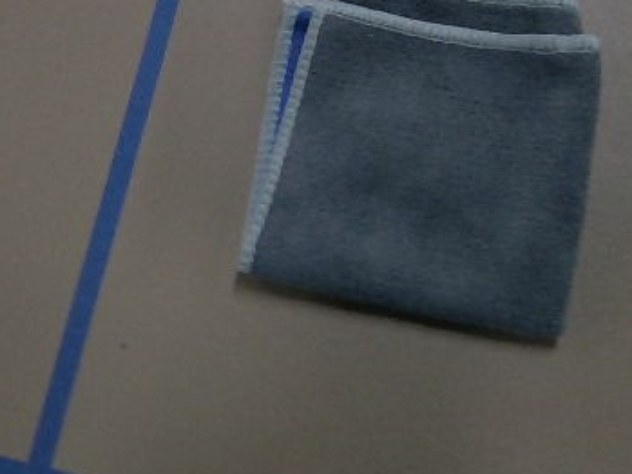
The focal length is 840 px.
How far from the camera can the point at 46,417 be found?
331mm

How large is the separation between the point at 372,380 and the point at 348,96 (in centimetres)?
11.2

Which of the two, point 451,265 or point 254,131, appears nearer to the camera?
point 451,265

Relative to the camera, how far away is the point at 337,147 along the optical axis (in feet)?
1.086

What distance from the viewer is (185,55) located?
353 mm

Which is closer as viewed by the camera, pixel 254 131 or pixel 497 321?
pixel 497 321

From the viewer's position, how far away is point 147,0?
1.175 ft

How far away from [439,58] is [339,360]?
0.417ft

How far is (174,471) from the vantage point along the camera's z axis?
12.76 inches

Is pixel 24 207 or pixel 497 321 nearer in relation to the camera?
pixel 497 321

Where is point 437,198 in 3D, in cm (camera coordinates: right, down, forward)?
(4.7, -1.5, 32.6)

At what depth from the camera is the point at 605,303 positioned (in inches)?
12.79

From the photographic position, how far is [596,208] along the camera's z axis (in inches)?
13.04

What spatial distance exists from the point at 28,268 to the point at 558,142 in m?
0.219

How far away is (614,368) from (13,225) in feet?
0.801

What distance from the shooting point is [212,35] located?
35.3cm

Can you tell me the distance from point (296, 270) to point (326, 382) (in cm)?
4.5

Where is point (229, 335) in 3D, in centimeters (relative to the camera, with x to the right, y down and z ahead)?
(-3.4, 3.9, 33.1)

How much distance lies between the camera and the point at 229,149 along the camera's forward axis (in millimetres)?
344

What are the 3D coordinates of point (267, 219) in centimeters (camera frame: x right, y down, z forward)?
(-1.9, -0.7, 32.3)

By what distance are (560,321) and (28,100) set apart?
236 millimetres
